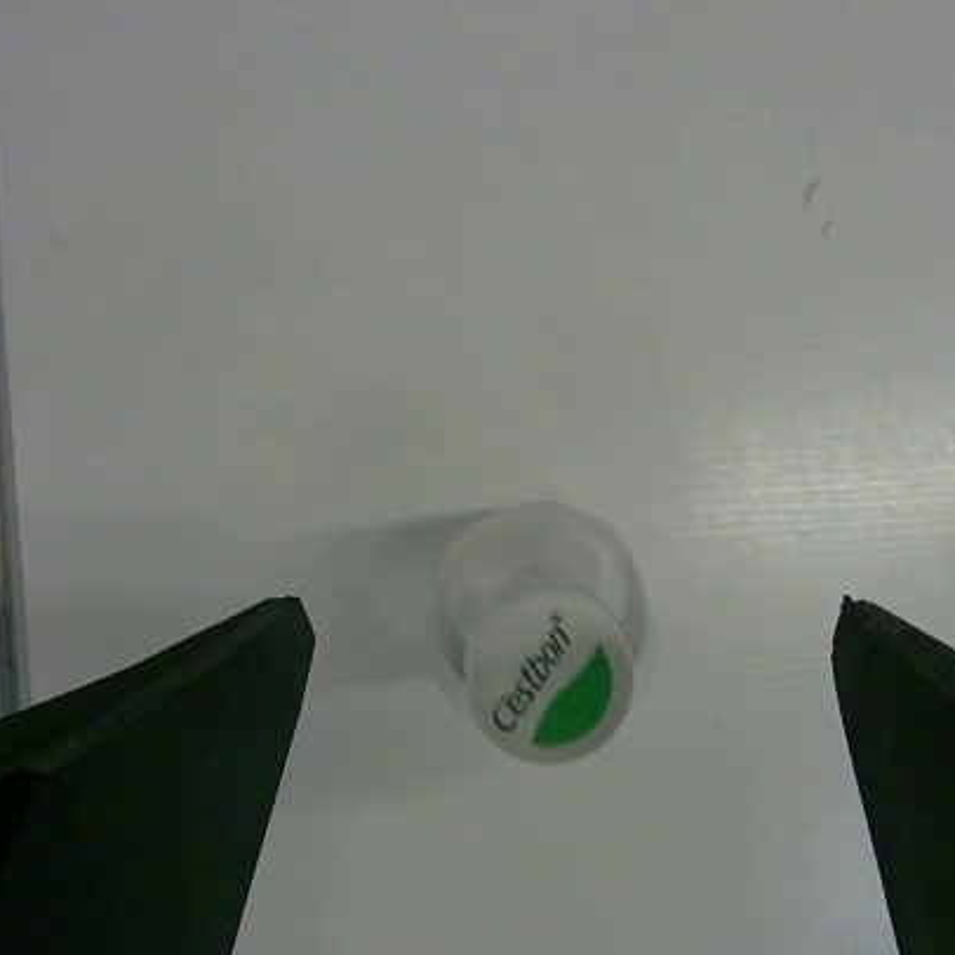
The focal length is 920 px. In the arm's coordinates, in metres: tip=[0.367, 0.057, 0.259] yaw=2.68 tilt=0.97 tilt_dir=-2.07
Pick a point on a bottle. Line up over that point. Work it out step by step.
Bottle: pixel (539, 610)
Where the gripper would land: (561, 616)
Offset right in the image ≈ -0.004 m
Offset up in the image ≈ 0.001 m
Image right, in the arm's axes = (cos(yaw), sin(yaw)) = (cos(2.68), sin(2.68)) = (-0.895, 0.445)
Image up, in the arm's axes = (-sin(yaw), cos(yaw)) = (-0.445, -0.895)
Move = offset right · image right + offset up · image up = -0.004 · (-0.895, 0.445) + 0.001 · (-0.445, -0.895) = (0.003, -0.003) m
New position = tip + move = (0.367, 0.057) + (0.003, -0.003) = (0.370, 0.054) m
Distance to move = √(0.003² + (-0.003)²) = 0.004 m
Lined up before moving (within 0.02 m)? 0.004 < 0.02, so yes
